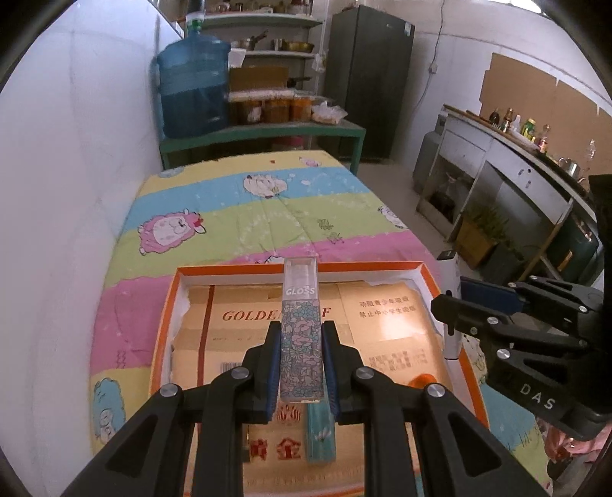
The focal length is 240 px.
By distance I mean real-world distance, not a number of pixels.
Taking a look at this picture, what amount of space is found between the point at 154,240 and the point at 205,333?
196mm

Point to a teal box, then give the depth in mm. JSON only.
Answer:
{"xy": [321, 432], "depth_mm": 154}

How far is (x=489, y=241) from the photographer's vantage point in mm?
932

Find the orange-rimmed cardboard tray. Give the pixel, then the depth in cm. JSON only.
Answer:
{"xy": [174, 302], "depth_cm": 21.9}

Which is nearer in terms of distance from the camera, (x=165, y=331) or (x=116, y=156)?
(x=165, y=331)

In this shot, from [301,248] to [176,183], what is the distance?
1.117 ft

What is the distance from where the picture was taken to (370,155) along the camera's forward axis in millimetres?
1947

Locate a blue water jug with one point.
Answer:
(195, 88)

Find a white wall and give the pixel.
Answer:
[76,191]

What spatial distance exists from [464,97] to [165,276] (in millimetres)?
2133

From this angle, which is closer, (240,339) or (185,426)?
(185,426)

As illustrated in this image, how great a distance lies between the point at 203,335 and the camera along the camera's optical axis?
0.215m

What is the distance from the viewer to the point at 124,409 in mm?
147

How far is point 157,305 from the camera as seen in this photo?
23.5 centimetres

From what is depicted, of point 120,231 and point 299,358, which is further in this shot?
point 120,231

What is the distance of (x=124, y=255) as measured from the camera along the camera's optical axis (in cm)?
28.6

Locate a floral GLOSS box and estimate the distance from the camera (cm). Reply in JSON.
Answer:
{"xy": [300, 336], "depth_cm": 10.8}

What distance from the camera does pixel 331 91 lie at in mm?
1552

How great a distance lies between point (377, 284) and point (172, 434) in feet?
0.881

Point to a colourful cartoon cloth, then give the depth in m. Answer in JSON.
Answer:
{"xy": [267, 207], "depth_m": 0.383}

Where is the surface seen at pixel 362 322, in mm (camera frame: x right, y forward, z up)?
(64, 241, -60)

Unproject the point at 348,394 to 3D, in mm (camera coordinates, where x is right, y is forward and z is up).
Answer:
(16, 72, -44)

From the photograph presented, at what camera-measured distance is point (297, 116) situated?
80.6 cm
